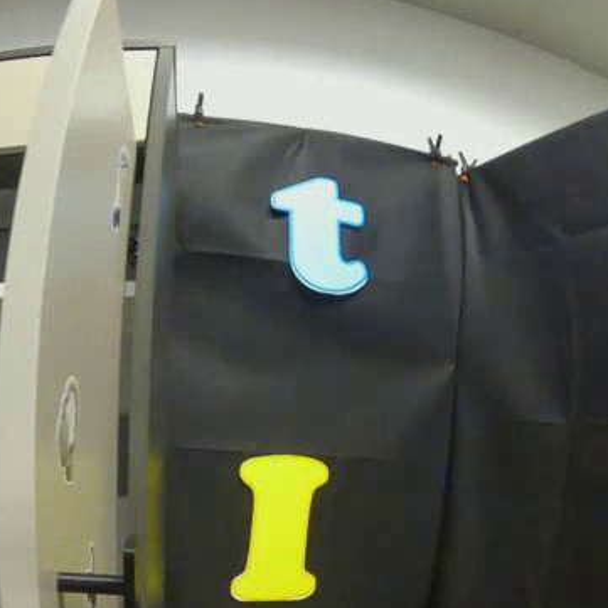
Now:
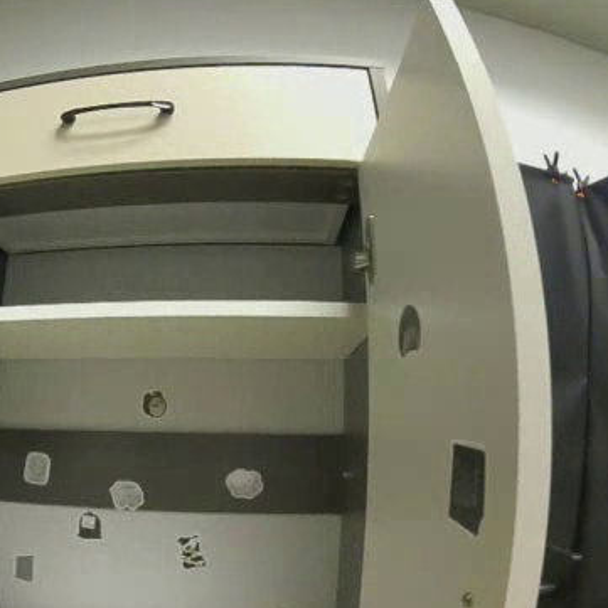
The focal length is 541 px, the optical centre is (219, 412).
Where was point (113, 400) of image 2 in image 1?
out of view
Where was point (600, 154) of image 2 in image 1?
[490, 136]
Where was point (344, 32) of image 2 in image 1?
[244, 20]
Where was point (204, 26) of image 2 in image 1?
hidden
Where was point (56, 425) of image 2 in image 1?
out of view
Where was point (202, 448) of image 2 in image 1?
hidden
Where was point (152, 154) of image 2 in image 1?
out of view
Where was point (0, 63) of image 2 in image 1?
out of view
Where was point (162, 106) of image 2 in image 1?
out of view
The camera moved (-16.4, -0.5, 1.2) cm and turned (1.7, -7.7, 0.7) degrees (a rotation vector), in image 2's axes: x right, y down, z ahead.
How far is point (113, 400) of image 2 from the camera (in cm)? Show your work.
Match in image 1: out of view, so can't triangulate
Estimated depth ≈ 76.2 cm
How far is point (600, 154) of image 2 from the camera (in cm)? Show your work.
Match in image 1: (490, 136)
Lens distortion: too large to triangulate
Estimated depth ≈ 100.8 cm
